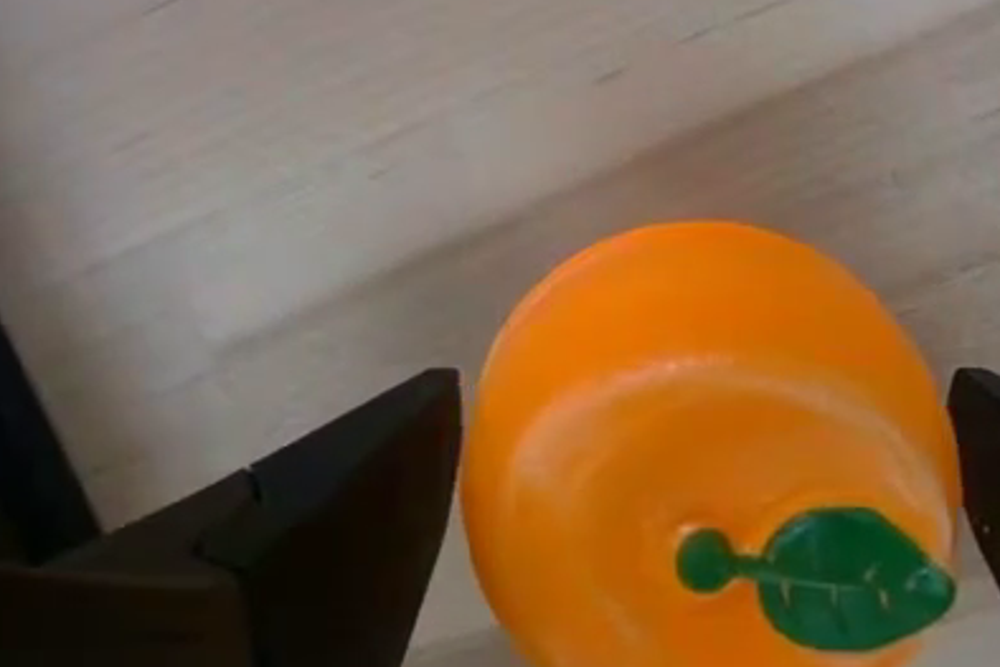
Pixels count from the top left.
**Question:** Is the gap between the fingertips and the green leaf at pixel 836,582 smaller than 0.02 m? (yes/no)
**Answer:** no

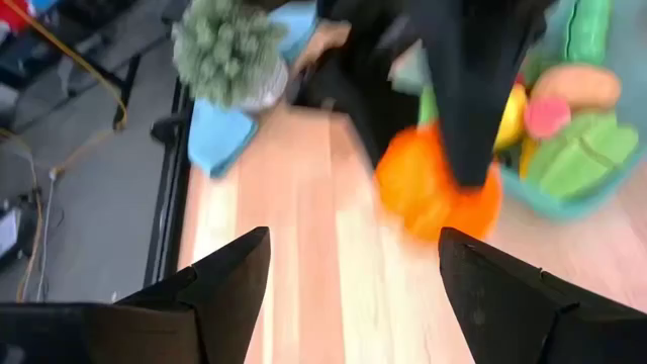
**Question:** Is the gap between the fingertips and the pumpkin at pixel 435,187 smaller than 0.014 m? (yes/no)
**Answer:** no

